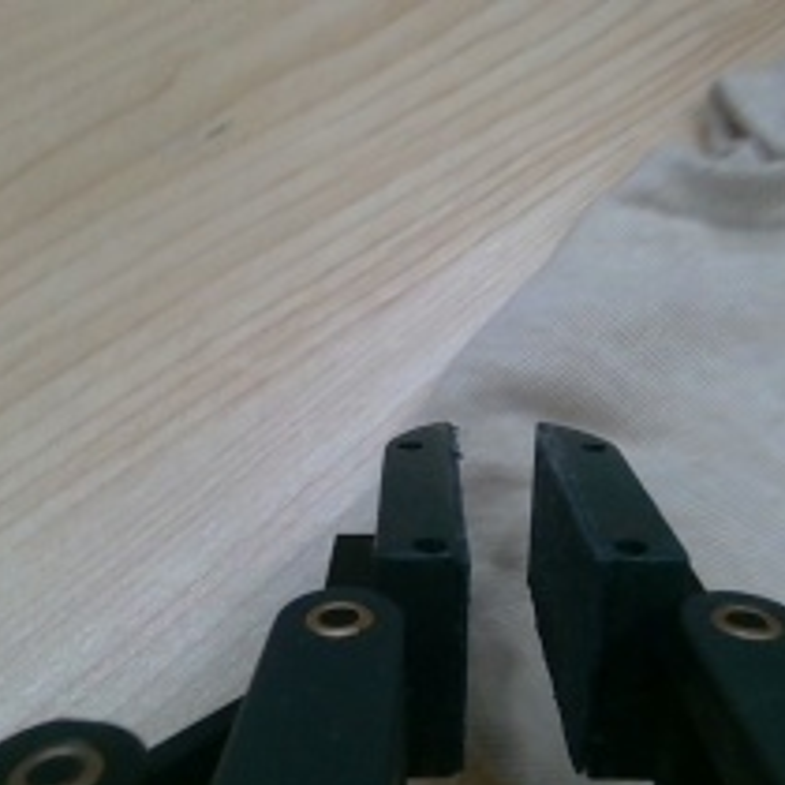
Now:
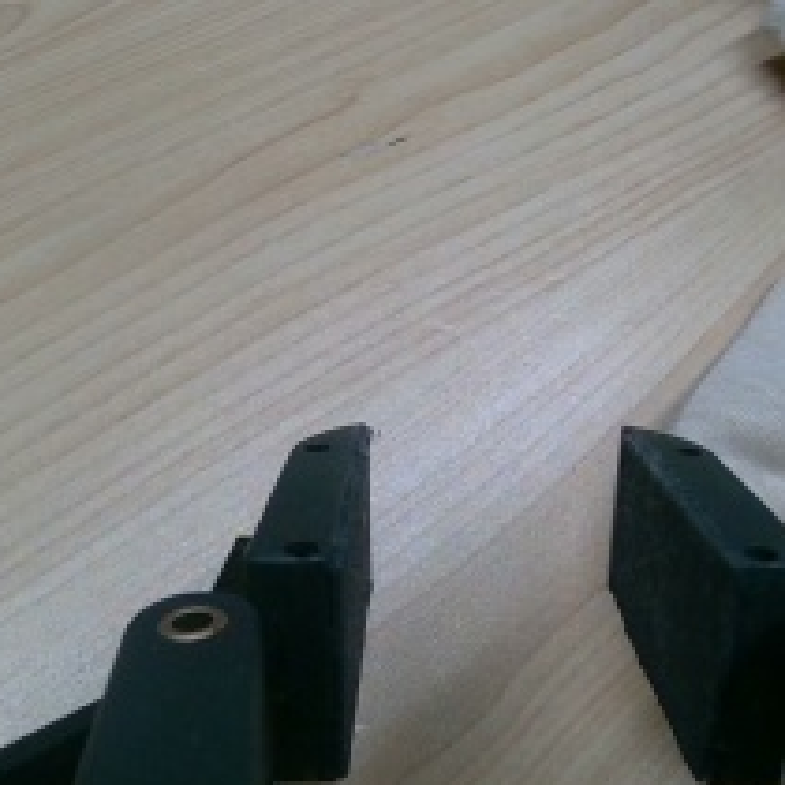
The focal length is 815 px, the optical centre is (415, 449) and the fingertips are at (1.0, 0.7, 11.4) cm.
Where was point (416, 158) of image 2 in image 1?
[239, 152]
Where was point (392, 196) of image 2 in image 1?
[206, 202]
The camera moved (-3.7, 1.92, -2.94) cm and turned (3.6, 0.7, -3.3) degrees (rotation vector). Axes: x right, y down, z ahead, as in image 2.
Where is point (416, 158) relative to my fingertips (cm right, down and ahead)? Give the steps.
In image 1: (239, 152)
Lens distortion: small
With the camera's turn undone = (239, 152) rotated by (-3.6, -0.7, 3.3) degrees = (248, 198)
Parallax in x = 248 - 416 = -168 px
Pixels from centre = 248 - 415 = -167 px
Depth = (focal length * move right - pixels from centre * move ahead) / parallax = (815 * (-3.7) - (-167) * (-2.94)) / (-168) = (-3015.5 - 490.98) / (-168) = -3506.48 / (-168) = 20.9 cm
Right of the camera = (x - centre x) * depth / focal length = (416 - 415) * 20.9 / 815 = 0.0 cm
Down from the camera = (y - centre y) * depth / focal length = (158 - 449) * 20.9 / 815 = -7.5 cm
Offset = (right, down, depth) - fingertips = (0.0, -7.5, 20.9) - (1.0, 0.7, 11.4) = (-1.0, -8.2, 9.5) cm
Between the fingers? no
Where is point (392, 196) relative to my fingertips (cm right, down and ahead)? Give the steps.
In image 1: (206, 202)
Lens distortion: small
With the camera's turn undone = (206, 202) rotated by (-3.6, -0.7, 3.3) degrees = (212, 245)
Parallax in x = 212 - 392 = -180 px
Pixels from centre = 212 - 415 = -203 px
Depth = (focal length * move right - pixels from centre * move ahead) / parallax = (815 * (-3.7) - (-203) * (-2.94)) / (-180) = (-3015.5 - 596.82) / (-180) = -3612.32 / (-180) = 20.1 cm
Right of the camera = (x - centre x) * depth / focal length = (392 - 415) * 20.1 / 815 = -0.6 cm
Down from the camera = (y - centre y) * depth / focal length = (196 - 449) * 20.1 / 815 = -6.2 cm
Offset = (right, down, depth) - fingertips = (-0.6, -6.2, 20.1) - (1.0, 0.7, 11.4) = (-1.6, -6.9, 8.7) cm
Between the fingers? no
